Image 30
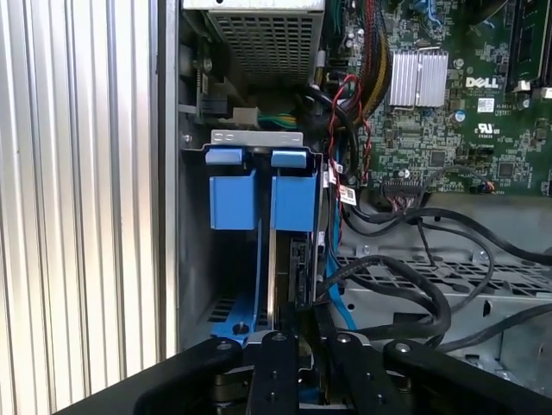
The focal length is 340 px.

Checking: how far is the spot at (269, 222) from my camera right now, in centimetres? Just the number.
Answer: 18.4
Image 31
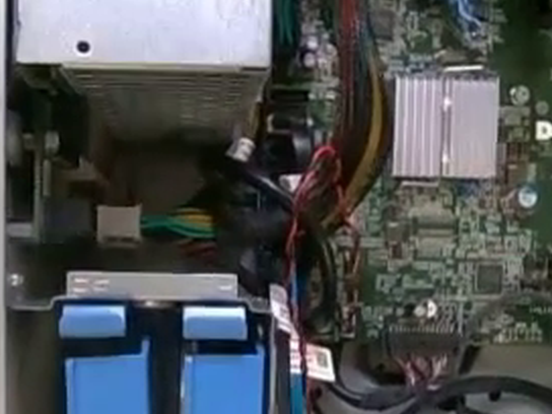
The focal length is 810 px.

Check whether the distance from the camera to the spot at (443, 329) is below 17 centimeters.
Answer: no
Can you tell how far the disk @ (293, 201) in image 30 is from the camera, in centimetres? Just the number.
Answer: 16.5
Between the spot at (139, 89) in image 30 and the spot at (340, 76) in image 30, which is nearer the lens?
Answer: spot at (340, 76) in image 30
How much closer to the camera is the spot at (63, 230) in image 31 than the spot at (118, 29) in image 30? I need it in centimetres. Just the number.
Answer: 9.6
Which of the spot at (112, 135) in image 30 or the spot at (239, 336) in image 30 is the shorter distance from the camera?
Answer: spot at (239, 336) in image 30
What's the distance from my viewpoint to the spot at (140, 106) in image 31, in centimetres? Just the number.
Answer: 25.3
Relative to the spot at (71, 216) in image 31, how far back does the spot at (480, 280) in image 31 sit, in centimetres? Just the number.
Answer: 13.7
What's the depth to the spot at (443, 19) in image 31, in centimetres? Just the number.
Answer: 35.9
